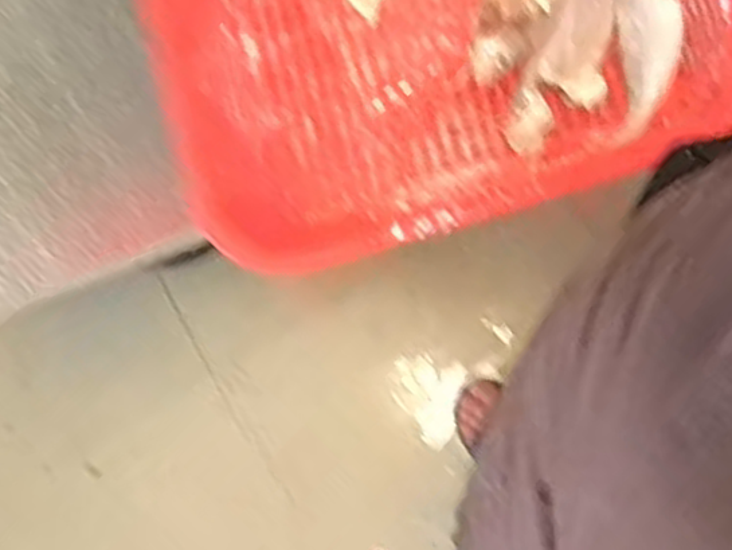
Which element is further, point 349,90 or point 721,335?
point 349,90

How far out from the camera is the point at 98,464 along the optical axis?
149.3 cm

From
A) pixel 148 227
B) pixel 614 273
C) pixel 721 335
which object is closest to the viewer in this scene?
pixel 721 335

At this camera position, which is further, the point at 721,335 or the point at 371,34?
the point at 371,34

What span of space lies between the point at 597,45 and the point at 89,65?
0.436 m

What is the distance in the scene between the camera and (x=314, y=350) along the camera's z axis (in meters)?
1.468

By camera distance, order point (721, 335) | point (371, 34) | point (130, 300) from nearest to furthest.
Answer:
1. point (721, 335)
2. point (371, 34)
3. point (130, 300)

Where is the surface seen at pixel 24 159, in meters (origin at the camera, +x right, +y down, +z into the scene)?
(-0.264, -0.093, 0.790)

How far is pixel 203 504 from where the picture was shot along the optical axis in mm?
1484

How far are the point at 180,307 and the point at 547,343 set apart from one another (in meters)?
1.042

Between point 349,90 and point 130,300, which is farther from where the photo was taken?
point 130,300

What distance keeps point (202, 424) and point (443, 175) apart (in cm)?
86.0

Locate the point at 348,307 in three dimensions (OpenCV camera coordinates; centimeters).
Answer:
(-2.1, 4.5, 145.7)

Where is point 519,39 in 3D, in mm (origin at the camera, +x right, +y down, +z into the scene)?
(115, -175, 702)

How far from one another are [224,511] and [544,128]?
953 millimetres

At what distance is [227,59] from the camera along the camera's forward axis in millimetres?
735

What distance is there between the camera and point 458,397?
4.639 ft

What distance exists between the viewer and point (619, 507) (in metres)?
0.334

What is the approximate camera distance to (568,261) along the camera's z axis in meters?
1.411

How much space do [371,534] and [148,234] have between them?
2.627ft

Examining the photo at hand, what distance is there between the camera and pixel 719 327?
1.158ft

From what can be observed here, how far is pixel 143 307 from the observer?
1.466m

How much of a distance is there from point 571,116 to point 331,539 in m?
0.929
